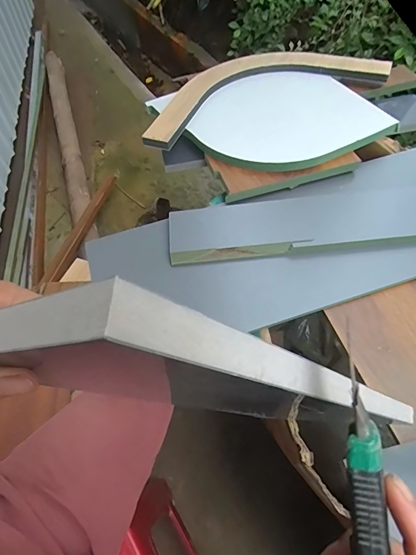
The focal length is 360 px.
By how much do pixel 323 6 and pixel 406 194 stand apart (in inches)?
43.06

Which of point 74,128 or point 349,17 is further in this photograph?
point 74,128

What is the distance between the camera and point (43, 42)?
1.952 metres

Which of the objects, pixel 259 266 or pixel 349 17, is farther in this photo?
pixel 349 17

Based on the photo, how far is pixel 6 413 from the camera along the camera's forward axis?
2.526 ft

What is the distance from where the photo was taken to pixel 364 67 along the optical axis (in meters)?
0.738

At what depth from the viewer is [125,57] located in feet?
8.120

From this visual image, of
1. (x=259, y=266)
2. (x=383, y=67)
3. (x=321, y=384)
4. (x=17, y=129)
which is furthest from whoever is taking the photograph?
(x=17, y=129)

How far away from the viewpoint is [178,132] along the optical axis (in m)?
0.655

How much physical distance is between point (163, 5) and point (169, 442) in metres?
2.429

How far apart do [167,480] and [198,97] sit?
85.6 centimetres

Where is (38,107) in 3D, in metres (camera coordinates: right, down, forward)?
(-0.735, -0.735, 1.570)

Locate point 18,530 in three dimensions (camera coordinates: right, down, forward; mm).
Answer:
(-190, 255, 365)

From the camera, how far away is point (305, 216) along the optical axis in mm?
609

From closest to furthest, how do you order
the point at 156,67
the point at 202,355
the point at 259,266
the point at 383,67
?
the point at 202,355 → the point at 259,266 → the point at 383,67 → the point at 156,67

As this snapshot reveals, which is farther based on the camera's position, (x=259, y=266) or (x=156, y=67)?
(x=156, y=67)

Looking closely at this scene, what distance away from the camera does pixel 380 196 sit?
620 millimetres

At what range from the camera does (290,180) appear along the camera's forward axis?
0.607 metres

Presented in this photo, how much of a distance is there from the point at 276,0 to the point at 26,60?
3.859 ft

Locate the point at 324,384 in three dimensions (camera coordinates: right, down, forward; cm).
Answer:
(6.0, 5.5, 18.7)

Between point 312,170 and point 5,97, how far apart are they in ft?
4.607

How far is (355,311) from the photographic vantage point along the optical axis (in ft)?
1.647

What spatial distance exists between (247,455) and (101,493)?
55.3cm
